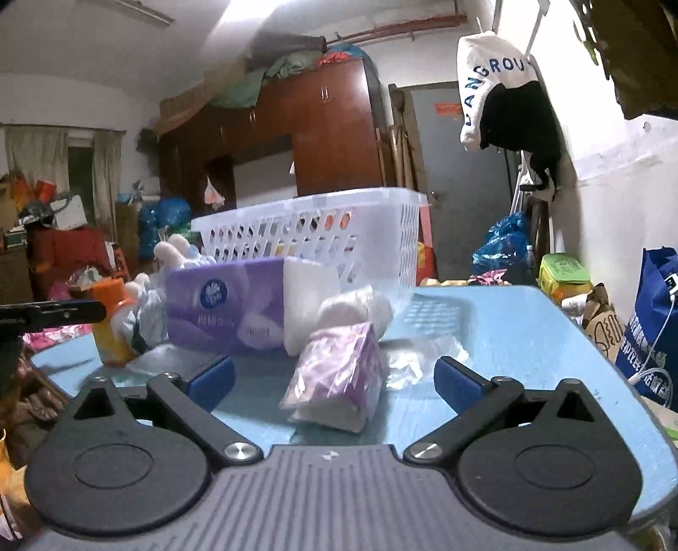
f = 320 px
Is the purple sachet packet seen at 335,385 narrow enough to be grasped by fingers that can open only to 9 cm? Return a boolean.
true
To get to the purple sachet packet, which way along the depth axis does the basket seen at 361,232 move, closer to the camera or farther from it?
closer
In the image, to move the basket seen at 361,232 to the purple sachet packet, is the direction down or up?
down
